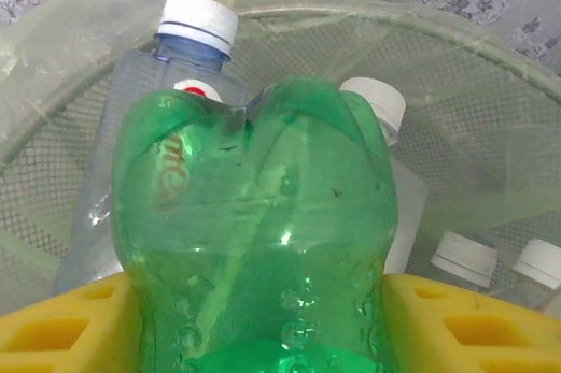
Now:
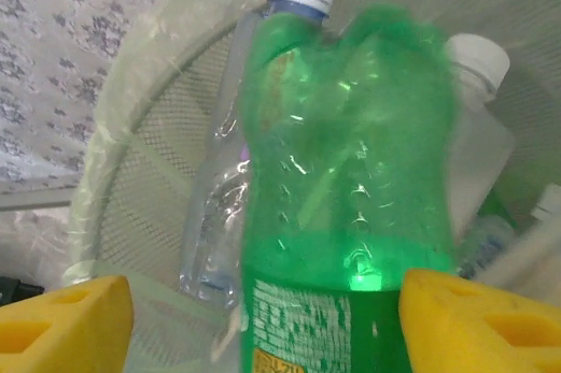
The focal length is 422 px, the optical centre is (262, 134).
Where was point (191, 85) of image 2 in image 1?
[63, 135]
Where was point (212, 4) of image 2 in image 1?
[99, 34]
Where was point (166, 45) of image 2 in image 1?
[31, 84]
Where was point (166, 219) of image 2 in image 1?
hidden
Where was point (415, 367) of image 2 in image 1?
on the gripper
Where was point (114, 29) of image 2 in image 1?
out of view
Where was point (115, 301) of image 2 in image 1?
on the gripper
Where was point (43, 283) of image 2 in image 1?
out of view
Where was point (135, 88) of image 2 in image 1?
out of view
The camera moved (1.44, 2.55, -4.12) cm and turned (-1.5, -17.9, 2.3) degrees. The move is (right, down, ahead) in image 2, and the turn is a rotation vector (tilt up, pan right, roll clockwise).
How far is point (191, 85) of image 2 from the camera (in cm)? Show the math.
Same point in image 1: (63, 135)
Lens distortion: small
Without the rotation = (63, 135) rotated by (1.5, 17.9, -2.3) degrees = (208, 129)
Parallax in y = 129 − 85 = 44 px
Pixels from centre = 129 − 134 = -5 px
Depth = (focal length × move down − pixels from centre × move ahead) ÷ parallax = (422 × 2.55 − (-5) × (-4.12)) ÷ 44 = (1076.1 − 20.6) ÷ 44 = 1055.5 ÷ 44 = 24.0 cm
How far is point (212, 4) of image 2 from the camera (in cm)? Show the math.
Same point in image 1: (99, 34)
Lens distortion: small
Without the rotation = (99, 34) rotated by (1.5, 17.9, -2.3) degrees = (234, 33)
Parallax in y = 33 − 4 = 29 px
Pixels from centre = 33 − 134 = -101 px
Depth = (focal length × move down − pixels from centre × move ahead) ÷ parallax = (422 × 2.55 − (-101) × (-4.12)) ÷ 29 = (1076.1 − 416.12) ÷ 29 = 659.98 ÷ 29 = 22.8 cm
